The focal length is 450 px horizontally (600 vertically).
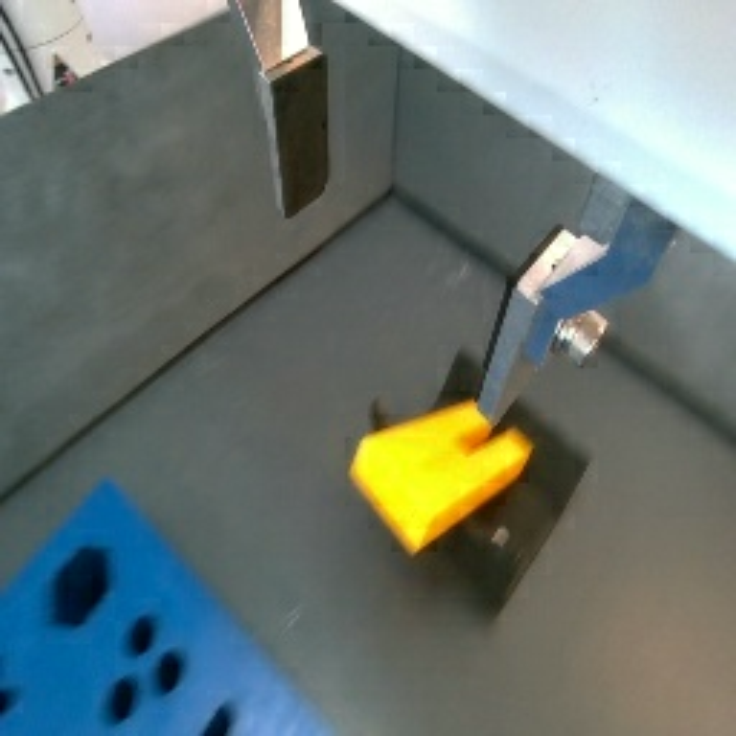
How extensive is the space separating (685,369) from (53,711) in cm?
49.2

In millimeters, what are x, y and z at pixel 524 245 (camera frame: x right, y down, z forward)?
(170, -97, 461)

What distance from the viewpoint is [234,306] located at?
469mm

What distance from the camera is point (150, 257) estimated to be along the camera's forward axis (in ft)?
1.422

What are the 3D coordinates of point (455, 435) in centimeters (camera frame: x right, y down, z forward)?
(6.6, 3.3, 31.0)

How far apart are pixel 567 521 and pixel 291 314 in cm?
29.5

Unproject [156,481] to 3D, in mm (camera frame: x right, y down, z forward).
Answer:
(-174, 71, 384)

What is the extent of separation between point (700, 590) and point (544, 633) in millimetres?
113

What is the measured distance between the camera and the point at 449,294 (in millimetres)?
470

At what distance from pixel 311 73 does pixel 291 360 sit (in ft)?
1.017

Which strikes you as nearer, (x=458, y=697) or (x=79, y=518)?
(x=458, y=697)

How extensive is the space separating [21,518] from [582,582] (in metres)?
0.447

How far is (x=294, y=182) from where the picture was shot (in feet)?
0.508

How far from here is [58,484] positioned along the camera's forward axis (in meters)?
0.389

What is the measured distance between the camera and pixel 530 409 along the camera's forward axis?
34.9cm

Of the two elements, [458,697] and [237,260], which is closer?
[458,697]

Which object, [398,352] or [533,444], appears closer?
[533,444]

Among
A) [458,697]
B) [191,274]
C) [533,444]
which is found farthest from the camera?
[191,274]

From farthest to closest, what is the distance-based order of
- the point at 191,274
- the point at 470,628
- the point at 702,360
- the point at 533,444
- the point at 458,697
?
the point at 191,274
the point at 702,360
the point at 533,444
the point at 470,628
the point at 458,697

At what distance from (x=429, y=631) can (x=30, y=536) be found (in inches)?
12.83

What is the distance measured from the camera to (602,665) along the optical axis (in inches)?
11.46

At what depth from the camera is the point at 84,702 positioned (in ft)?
0.838

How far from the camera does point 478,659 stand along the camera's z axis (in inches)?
11.73
